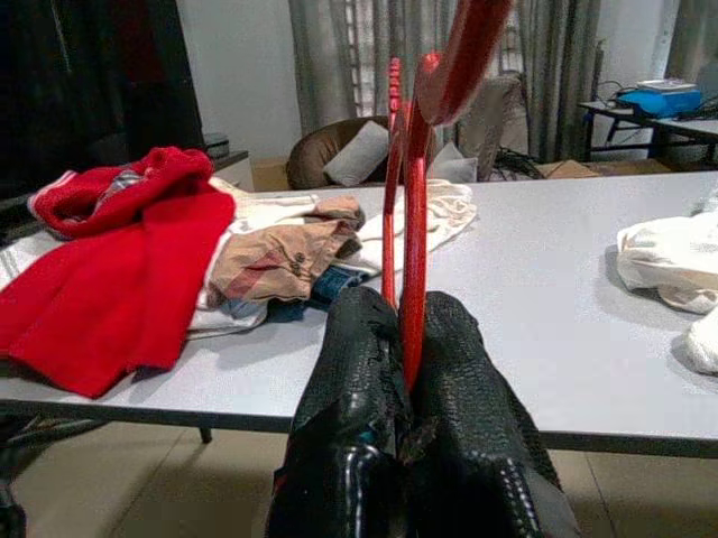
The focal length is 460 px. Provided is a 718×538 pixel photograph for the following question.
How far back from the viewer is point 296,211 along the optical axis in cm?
51.7

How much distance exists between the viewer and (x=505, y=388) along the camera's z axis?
6.7cm

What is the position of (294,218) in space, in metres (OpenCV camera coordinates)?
(-0.070, -0.053, 0.509)

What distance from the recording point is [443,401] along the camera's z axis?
0.204 feet

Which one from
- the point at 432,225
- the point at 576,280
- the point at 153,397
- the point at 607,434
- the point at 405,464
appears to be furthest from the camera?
the point at 432,225

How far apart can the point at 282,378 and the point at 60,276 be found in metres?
0.25

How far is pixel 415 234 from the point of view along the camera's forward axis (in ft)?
0.25

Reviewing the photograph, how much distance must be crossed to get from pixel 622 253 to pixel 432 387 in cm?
46.5

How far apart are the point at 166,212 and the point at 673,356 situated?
52.8 cm

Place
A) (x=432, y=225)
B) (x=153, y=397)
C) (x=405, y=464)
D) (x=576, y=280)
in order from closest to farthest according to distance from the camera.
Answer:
(x=405, y=464) → (x=153, y=397) → (x=576, y=280) → (x=432, y=225)

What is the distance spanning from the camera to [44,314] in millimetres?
390

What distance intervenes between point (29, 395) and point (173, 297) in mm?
128

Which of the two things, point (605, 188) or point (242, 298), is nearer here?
point (242, 298)

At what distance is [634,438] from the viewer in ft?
0.89

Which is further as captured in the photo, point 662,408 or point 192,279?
point 192,279

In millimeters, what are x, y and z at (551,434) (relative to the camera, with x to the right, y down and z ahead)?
(120, 104, 280)

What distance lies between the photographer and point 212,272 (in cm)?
39.9

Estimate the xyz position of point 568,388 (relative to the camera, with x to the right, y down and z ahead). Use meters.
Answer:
(0.147, 0.085, 0.315)

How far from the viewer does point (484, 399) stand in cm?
6.2

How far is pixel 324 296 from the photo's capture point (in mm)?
439

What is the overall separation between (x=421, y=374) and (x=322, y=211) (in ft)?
1.55

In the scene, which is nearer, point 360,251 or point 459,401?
point 459,401

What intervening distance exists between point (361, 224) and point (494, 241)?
6.80 inches
